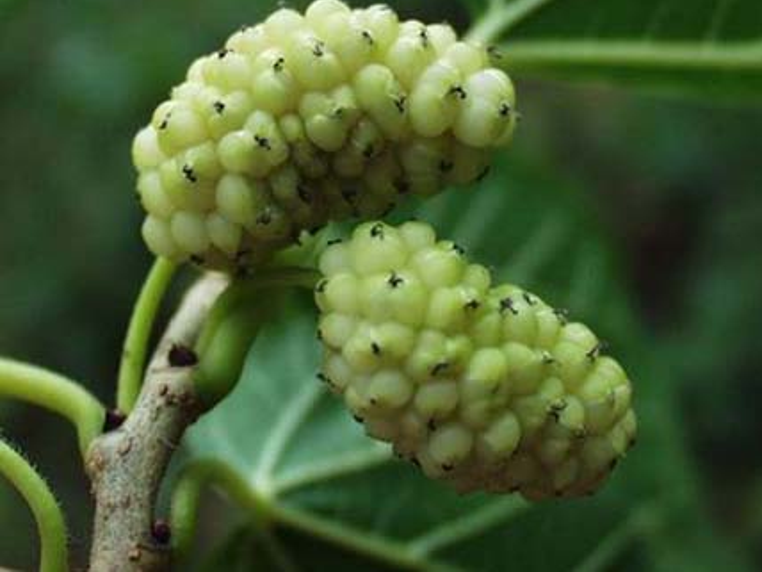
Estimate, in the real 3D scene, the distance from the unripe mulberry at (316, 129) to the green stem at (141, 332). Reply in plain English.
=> From the unripe mulberry at (316, 129) to the green stem at (141, 332) it is 0.7 inches.
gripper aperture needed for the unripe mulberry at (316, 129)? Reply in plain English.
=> Side to side, the width of the unripe mulberry at (316, 129) is about 0.5 inches.
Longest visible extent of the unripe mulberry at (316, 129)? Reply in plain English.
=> The actual length of the unripe mulberry at (316, 129) is close to 0.8 inches.
